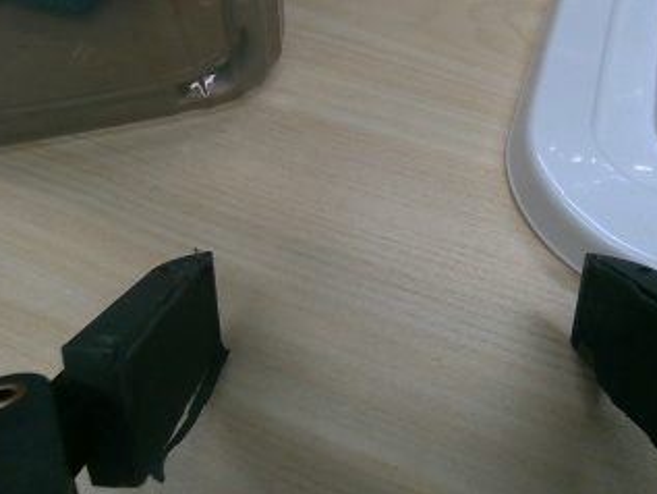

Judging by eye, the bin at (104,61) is 15 cm from the camera.
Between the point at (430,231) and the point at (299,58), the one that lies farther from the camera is the point at (299,58).
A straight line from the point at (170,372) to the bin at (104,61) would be 12 cm long.
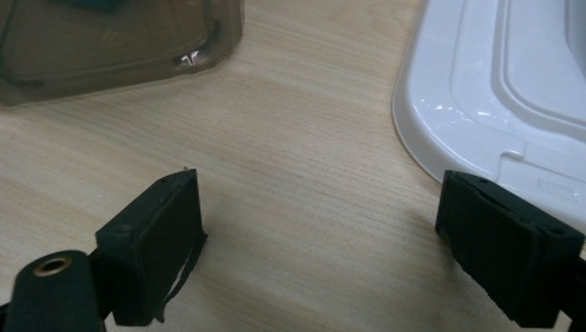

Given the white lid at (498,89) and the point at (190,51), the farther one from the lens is the point at (190,51).
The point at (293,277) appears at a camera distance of 10 cm.
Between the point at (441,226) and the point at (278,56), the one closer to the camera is the point at (441,226).
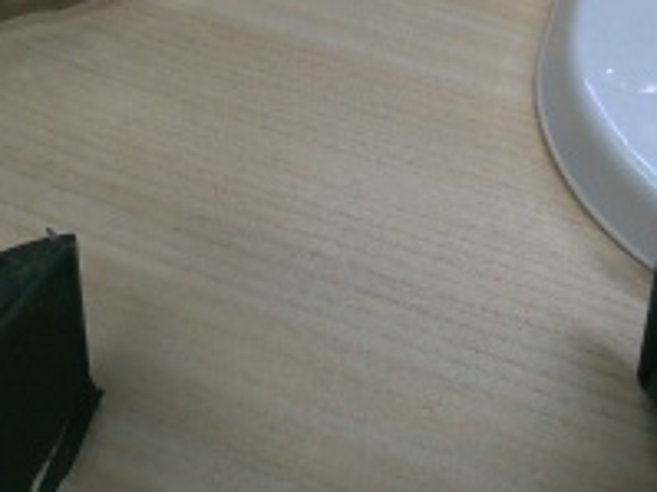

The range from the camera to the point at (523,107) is 13 cm.
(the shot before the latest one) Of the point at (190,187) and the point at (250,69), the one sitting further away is the point at (250,69).
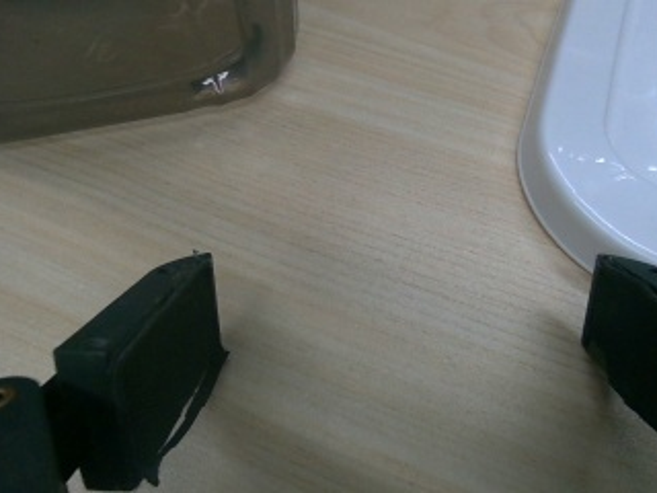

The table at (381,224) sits 12 cm from the camera.
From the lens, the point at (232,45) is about 15 cm away.
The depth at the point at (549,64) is 13 cm.
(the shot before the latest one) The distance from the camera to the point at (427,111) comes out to 13 cm.
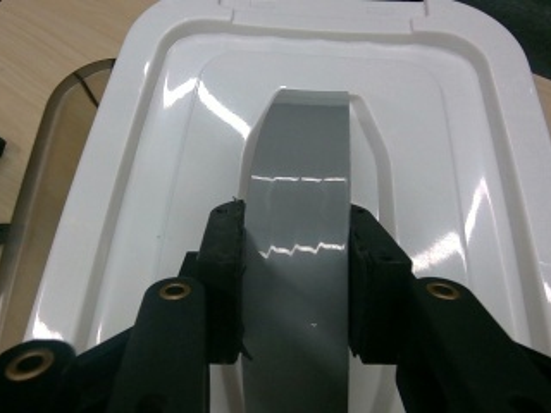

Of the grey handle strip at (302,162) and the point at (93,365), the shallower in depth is the point at (93,365).
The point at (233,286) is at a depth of 8 cm.
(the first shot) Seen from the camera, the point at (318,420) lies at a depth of 10 cm.
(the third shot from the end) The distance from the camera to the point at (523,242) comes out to 12 cm.
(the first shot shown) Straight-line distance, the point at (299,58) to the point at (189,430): 12 cm.
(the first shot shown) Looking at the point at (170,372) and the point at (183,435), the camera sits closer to the point at (170,372).
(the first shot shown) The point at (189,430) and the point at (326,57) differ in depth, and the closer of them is the point at (189,430).
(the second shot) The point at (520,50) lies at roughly 13 cm from the camera.
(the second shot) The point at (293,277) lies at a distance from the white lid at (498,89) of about 11 cm.
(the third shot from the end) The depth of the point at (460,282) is 11 cm.
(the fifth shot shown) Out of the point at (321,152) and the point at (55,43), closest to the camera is the point at (321,152).
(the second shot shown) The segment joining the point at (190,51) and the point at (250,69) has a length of 3 cm.
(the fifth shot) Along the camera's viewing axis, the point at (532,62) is 127 cm out.
